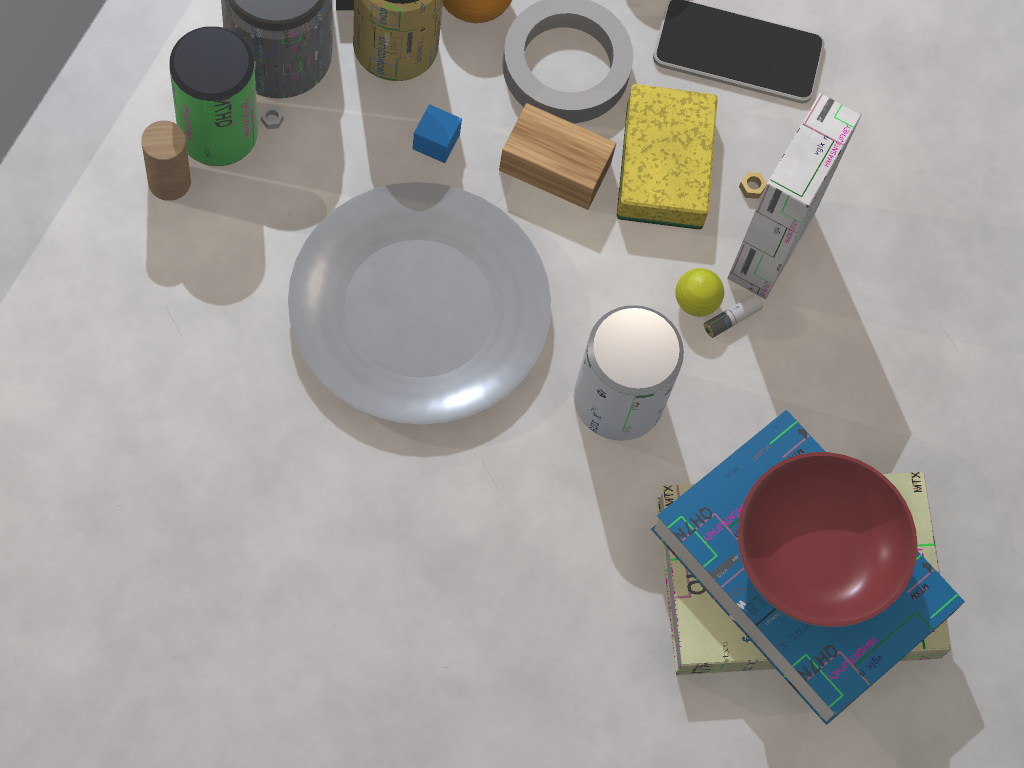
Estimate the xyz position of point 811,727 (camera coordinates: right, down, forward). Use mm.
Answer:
(230, 264, 1733)

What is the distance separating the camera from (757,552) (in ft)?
5.57

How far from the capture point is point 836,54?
194.9cm

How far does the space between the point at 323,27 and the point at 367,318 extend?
237 millimetres

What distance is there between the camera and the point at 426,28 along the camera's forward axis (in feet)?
6.02

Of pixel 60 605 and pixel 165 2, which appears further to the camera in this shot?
pixel 165 2

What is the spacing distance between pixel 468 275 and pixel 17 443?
385mm

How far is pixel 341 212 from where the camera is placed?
183.8cm

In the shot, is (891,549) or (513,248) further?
(513,248)

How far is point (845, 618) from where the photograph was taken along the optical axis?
1.67 metres

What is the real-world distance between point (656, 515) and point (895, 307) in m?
0.28

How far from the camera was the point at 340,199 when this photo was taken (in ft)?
6.11

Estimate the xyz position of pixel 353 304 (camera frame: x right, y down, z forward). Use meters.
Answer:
(-0.128, -0.064, 1.825)

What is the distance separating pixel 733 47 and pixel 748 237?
0.23m

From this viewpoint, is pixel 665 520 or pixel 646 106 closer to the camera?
pixel 665 520

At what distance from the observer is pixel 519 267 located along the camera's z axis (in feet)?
6.03

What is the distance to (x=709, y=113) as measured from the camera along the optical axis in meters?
1.88
